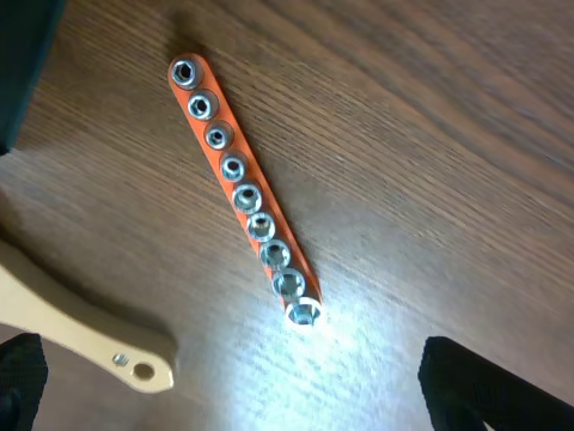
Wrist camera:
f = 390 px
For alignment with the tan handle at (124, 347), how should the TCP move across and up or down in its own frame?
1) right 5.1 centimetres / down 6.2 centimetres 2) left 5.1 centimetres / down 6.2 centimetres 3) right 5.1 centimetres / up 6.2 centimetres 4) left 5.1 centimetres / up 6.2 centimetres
2)
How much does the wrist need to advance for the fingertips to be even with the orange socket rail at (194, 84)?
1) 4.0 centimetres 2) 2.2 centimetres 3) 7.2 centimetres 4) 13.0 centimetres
3)
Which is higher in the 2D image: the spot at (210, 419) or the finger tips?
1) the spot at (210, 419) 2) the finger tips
2)
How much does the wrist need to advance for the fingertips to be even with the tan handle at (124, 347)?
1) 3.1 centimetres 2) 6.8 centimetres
2)
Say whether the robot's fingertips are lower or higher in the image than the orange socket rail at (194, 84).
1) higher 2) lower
2)
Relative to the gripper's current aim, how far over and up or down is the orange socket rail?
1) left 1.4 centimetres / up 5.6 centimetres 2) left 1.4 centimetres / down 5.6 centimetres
1)
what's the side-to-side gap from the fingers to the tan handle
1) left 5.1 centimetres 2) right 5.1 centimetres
1)
